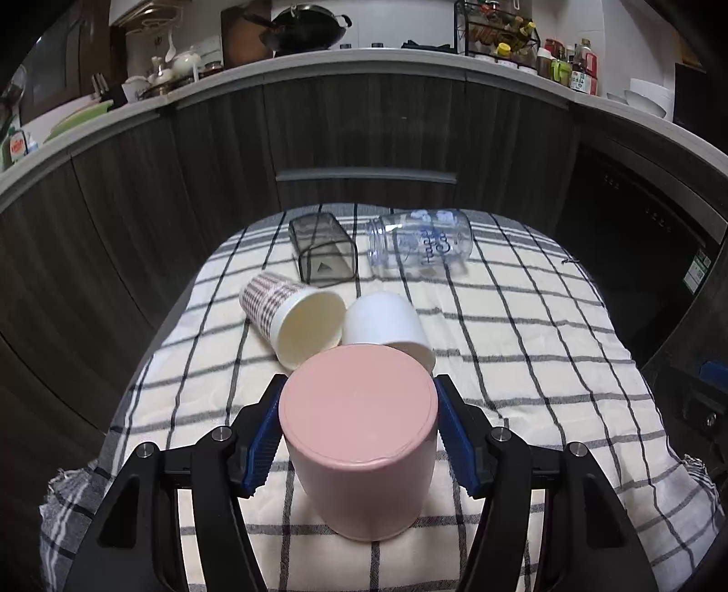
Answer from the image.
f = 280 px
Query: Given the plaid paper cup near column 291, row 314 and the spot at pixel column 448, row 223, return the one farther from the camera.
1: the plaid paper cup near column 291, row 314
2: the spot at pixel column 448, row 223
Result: 2: the spot at pixel column 448, row 223
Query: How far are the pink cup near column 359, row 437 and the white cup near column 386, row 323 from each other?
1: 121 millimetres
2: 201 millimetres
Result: 1: 121 millimetres
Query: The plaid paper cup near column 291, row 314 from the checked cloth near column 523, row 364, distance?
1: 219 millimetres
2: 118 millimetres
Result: 1: 219 millimetres
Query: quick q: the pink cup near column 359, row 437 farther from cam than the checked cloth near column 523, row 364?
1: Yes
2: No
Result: 2: No
